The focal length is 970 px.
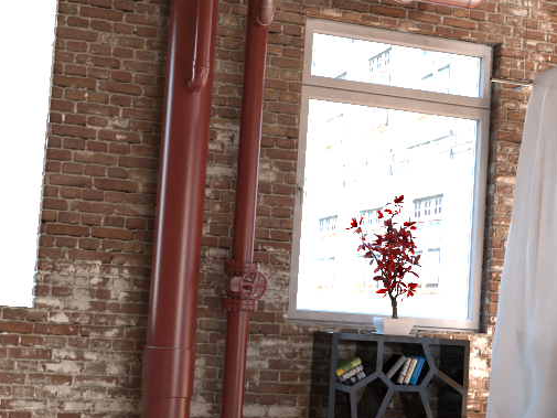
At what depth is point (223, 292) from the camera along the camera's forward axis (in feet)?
17.8

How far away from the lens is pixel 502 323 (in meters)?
4.50

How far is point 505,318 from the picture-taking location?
14.7 feet

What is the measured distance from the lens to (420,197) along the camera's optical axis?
596cm

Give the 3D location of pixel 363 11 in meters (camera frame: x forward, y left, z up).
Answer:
(5.84, -0.50, 1.17)

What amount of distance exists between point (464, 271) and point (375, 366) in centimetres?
101

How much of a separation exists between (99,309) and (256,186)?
1071mm

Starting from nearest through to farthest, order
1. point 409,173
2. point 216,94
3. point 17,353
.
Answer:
point 17,353, point 216,94, point 409,173

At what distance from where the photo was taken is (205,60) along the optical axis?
5010 mm

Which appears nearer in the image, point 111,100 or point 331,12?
point 111,100

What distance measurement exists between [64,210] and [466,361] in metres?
2.40

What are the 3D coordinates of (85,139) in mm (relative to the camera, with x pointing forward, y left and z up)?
(5255, 1045, 375)

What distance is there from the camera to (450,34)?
6020mm

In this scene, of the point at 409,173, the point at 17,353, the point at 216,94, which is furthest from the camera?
the point at 409,173

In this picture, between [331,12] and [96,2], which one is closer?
[96,2]

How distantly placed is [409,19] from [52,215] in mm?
2435

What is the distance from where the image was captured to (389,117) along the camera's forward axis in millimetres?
5936

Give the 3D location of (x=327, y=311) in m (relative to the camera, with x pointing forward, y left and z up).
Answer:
(5.69, -0.29, -0.60)

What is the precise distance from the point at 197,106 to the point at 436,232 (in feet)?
5.77

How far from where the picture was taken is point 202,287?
539 cm

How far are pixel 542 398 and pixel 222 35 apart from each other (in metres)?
2.68

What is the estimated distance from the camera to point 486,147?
20.0 ft

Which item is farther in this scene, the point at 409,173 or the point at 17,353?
the point at 409,173
